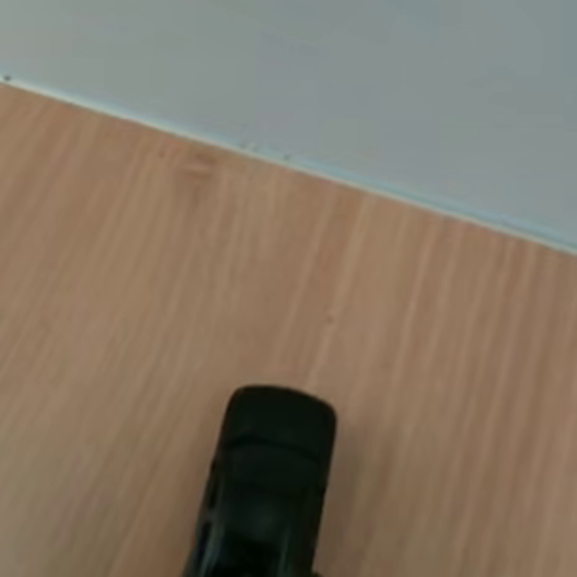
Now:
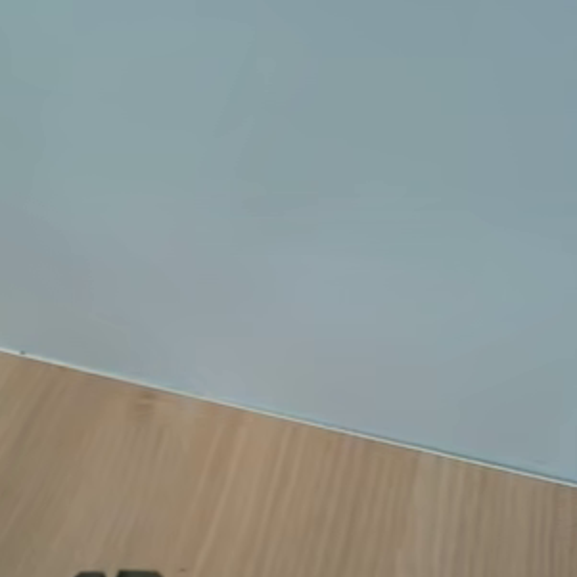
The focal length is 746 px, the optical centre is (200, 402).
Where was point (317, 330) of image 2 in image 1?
[554, 44]
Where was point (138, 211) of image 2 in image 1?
out of view
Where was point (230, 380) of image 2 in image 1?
[352, 138]
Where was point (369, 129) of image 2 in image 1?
out of view
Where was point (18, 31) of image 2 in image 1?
out of view
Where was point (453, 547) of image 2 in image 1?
out of view
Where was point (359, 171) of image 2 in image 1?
out of view
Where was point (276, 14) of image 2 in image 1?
out of view
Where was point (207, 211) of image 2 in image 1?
out of view
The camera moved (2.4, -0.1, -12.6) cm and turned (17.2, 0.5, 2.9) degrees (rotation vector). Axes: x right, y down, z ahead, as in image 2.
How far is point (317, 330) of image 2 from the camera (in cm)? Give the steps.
Match in image 1: (554, 44)
Lens distortion: small
With the camera's turn undone = (554, 44) rotated by (-17.2, -0.5, -2.9) degrees = (503, 277)
Parallax in x = 503 - 317 = 186 px
Pixels from centre = 503 - 200 = 303 px
Depth = (focal length * move right - pixels from centre * move ahead) / parallax = (746 * 2.4 - 303 * (-12.6)) / 186 = (1790.4 - (-3817.8)) / 186 = 5608.2 / 186 = 30.2 cm
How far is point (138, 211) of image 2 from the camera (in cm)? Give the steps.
Match in image 1: out of view, so can't triangulate
Estimated depth ~ 28.1 cm
